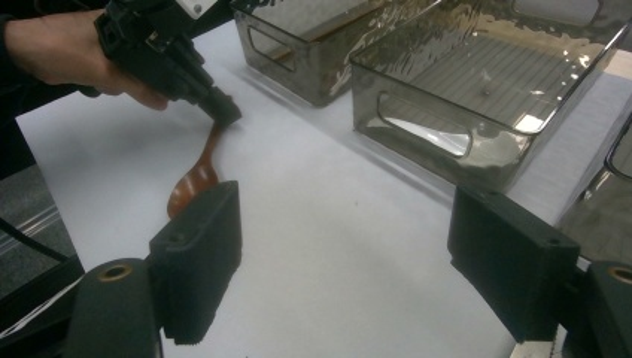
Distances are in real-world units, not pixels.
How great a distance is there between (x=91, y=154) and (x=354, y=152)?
0.28 meters

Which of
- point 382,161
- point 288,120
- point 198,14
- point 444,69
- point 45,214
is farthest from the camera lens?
point 45,214

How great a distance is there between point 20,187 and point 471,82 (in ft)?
5.25

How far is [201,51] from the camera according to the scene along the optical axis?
1.527 ft

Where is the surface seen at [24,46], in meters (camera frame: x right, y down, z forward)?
(-0.232, -0.105, 0.257)

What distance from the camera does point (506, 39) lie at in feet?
1.31

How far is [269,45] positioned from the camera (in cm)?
37.4

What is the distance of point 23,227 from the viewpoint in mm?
1127

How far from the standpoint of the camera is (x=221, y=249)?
0.272 feet

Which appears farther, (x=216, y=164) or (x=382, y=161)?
(x=216, y=164)

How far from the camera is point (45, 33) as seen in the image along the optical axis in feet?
0.85

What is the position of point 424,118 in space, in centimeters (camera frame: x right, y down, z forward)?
(8.4, -4.7, 25.1)

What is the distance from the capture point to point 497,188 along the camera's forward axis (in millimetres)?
243

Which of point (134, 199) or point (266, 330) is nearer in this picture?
point (266, 330)

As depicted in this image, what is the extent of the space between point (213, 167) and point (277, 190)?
73 millimetres

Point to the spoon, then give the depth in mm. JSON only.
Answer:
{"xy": [196, 179], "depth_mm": 287}

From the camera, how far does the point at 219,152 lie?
1.077ft

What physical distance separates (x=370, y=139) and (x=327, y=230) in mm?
108
